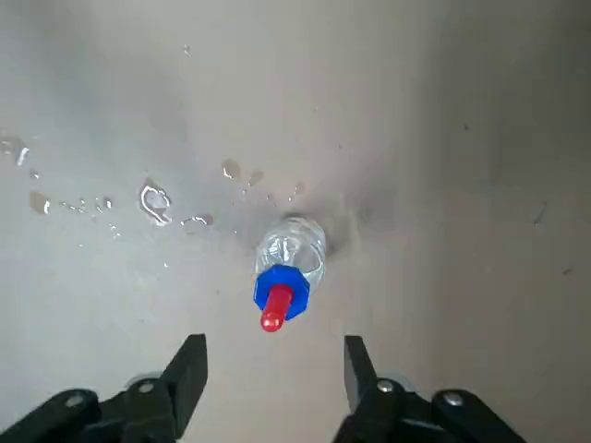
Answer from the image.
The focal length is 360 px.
Query: From the jaws, how far left or right is the dropper bottle seen at (291, 251)?
Result: right: 0.4 cm
Query: What distance along the pointing axis separates the jaws from the dropper bottle seen at (291, 251)?
Result: 10.5 cm
Query: what's the forward distance to the red dropper bulb seen at (276, 309) from the fingertips along the gripper's pointing direction
Result: 4.7 cm
Query: Estimate the left/right move needed to align the gripper with the red dropper bulb seen at (276, 309).
Result: left: 0.3 cm
